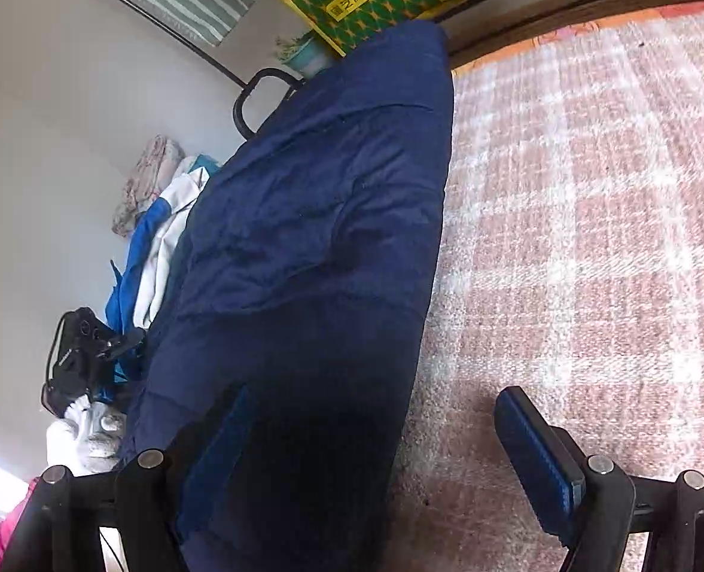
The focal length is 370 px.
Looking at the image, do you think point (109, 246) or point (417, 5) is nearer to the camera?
point (417, 5)

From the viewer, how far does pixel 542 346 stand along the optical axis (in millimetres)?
124

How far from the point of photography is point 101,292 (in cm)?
218.6

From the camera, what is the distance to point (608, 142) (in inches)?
5.28

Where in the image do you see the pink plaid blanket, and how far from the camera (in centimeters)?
[636, 230], 11.2 centimeters

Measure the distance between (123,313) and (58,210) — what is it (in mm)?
2454

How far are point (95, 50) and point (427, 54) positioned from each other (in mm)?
2021

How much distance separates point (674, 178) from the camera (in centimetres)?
10.4

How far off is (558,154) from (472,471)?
0.150m

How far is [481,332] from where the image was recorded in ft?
0.480

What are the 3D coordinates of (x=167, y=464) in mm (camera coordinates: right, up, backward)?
(-42, -40, -69)

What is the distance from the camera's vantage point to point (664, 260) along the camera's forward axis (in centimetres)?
9.9

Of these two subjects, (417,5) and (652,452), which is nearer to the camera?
(652,452)

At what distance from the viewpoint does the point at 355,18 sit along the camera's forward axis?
0.630 metres

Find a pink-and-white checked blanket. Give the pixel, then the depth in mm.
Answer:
(666, 230), 102 mm

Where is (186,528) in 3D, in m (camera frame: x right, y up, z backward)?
(-0.035, -0.050, -0.058)

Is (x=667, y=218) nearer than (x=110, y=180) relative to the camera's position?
Yes

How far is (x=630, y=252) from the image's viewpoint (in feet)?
0.365
